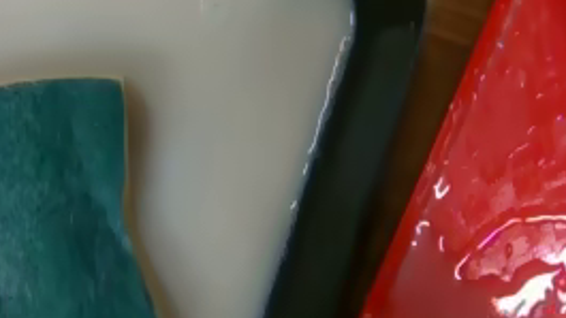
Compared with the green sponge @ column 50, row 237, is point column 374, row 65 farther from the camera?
yes
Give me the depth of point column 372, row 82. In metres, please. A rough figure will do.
Depth: 0.23 m.
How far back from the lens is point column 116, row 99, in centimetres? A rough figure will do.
20 cm from the camera.
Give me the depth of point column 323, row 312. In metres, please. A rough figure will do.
0.22 m or so.
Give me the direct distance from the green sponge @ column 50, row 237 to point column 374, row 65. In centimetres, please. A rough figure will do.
About 12 cm.
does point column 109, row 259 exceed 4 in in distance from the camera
yes
